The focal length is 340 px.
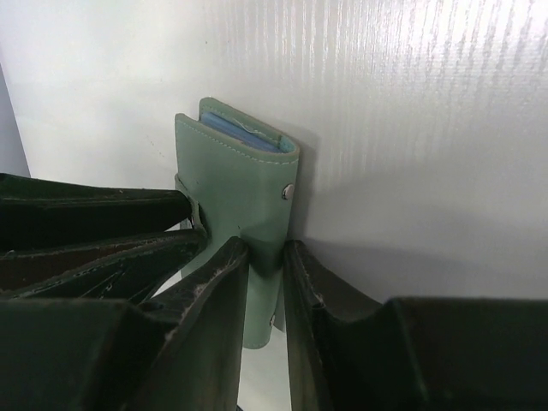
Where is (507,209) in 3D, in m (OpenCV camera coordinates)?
(0.063, 0.002, 0.090)

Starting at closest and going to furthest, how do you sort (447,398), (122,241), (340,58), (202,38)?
(447,398), (340,58), (122,241), (202,38)

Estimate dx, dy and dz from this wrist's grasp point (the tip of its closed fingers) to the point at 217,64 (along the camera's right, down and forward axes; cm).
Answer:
(-2.3, -8.4, 1.0)

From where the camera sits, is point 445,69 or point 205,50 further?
point 205,50

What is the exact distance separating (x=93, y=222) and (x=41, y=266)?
38 millimetres

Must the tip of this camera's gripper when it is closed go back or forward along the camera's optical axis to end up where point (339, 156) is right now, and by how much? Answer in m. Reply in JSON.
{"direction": "back", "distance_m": 0.026}

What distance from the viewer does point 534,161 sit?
0.083 m

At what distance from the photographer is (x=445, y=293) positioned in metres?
0.107

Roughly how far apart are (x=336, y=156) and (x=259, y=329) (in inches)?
3.81

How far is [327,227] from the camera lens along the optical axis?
136mm

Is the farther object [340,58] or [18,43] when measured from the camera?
[18,43]

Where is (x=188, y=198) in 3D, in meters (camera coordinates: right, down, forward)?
(-0.045, -0.003, 0.181)

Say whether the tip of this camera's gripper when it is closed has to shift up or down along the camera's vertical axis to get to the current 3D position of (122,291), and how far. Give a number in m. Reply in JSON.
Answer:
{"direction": "down", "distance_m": 0.019}

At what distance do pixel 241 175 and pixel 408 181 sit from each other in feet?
0.205

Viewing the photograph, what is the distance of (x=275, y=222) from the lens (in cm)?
13.6

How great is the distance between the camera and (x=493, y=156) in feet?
0.291

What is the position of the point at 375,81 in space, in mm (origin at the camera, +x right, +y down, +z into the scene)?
(33, -39, 107)

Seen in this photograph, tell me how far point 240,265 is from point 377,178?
0.055 m

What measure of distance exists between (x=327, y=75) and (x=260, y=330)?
12.3 cm

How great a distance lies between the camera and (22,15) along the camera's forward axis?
1.239 feet

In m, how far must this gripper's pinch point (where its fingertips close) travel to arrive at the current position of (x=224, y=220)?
0.023

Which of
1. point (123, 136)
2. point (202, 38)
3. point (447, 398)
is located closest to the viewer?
point (447, 398)

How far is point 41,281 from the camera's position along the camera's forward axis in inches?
4.50

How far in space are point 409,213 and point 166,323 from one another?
0.299 feet

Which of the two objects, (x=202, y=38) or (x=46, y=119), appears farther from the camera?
(x=46, y=119)

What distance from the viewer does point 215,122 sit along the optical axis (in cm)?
16.0

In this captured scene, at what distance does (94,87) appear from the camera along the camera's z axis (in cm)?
27.7
